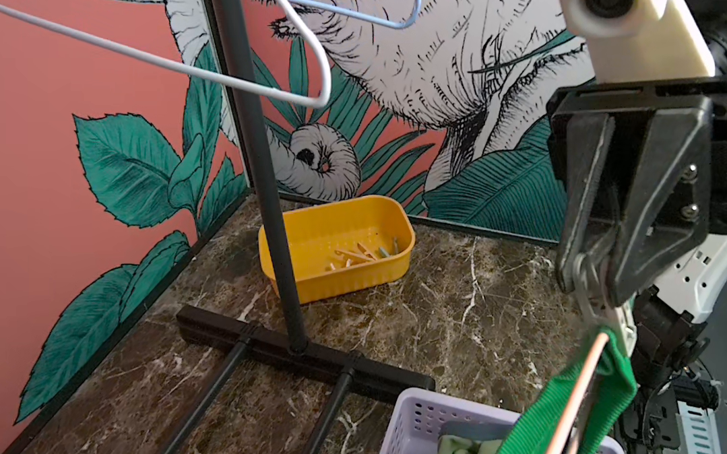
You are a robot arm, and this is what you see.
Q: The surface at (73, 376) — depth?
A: 72.8 cm
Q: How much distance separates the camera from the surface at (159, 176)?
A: 82.2 cm
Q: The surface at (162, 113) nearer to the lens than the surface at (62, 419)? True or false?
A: false
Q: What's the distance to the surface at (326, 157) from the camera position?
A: 97.5 cm
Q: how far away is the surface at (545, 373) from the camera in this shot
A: 61.2 cm
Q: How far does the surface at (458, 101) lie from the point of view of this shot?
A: 78.6 cm
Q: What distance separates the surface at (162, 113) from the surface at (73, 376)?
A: 38.9 cm
